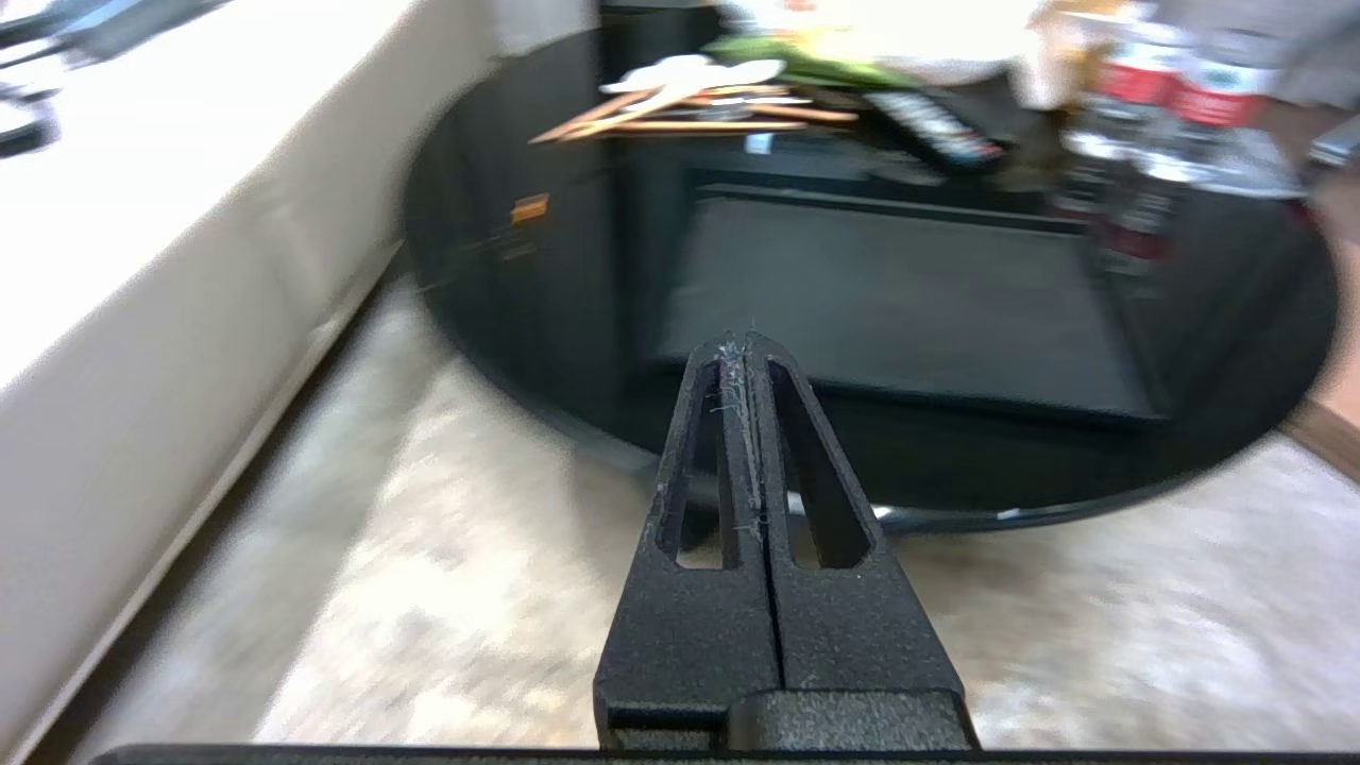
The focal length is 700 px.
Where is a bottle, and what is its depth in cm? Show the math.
Location: (1229, 75)
Edges: (1178, 86), (1242, 126)
Span in pixels = sqrt((1242 - 1178)**2 + (126 - 86)**2) = 75 px
Real span ~ 7.1 cm
Depth = focal length * real span / span in pixels = 700 * 7.1 / 75 = 66.3 cm
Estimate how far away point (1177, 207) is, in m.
0.693
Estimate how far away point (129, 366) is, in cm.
69.8
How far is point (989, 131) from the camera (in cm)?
76.3
